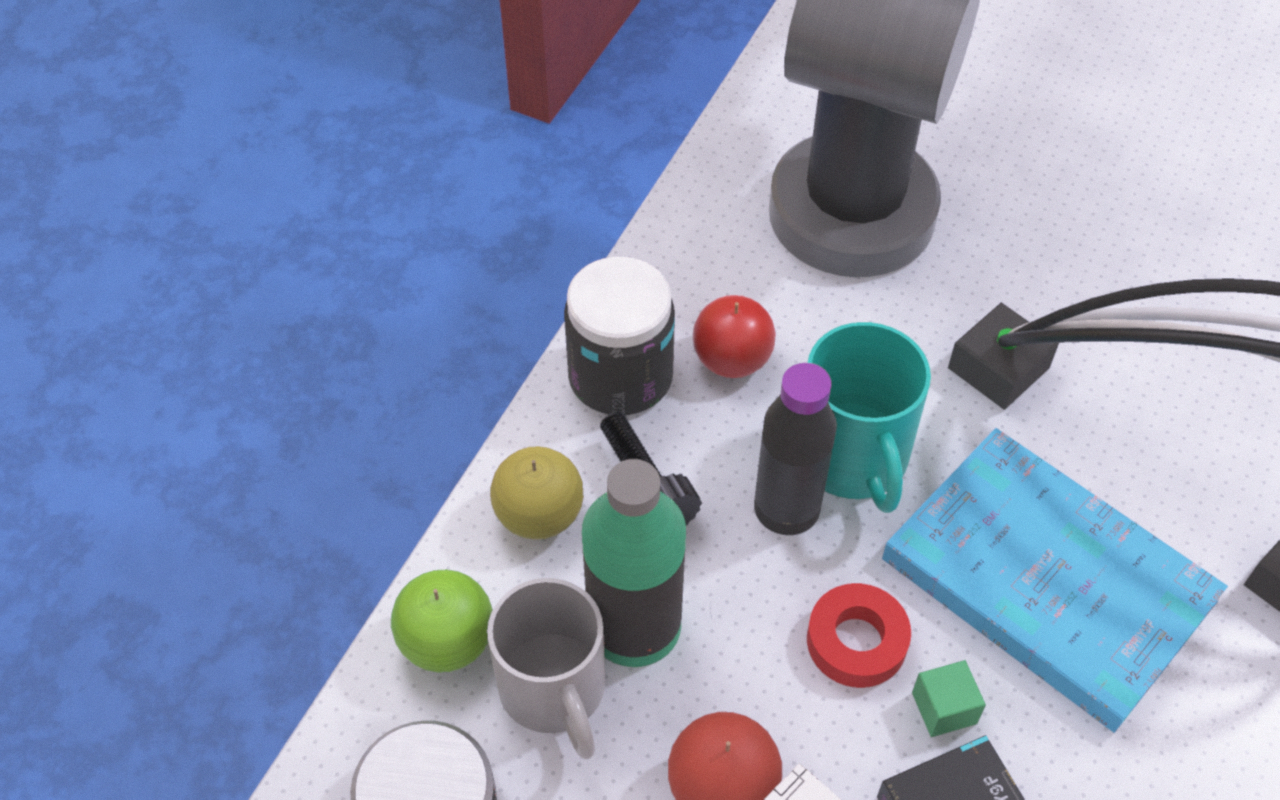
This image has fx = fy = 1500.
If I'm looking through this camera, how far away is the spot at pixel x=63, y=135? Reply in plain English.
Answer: The depth of the spot at pixel x=63, y=135 is 85.7 inches.
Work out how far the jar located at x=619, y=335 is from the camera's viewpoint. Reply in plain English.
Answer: The z-distance from the camera to the jar located at x=619, y=335 is 39.7 inches.
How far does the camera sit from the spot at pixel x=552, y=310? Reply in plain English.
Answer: The estimated depth of the spot at pixel x=552, y=310 from the camera is 78.4 inches.
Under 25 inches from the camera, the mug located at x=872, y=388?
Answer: No.
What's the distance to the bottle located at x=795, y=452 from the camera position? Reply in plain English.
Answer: The bottle located at x=795, y=452 sits 37.2 inches from the camera.
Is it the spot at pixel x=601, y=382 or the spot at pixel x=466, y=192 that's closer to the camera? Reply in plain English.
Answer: Comparing the spot at pixel x=601, y=382 and the spot at pixel x=466, y=192, the smaller distance from the camera belongs to the spot at pixel x=601, y=382.
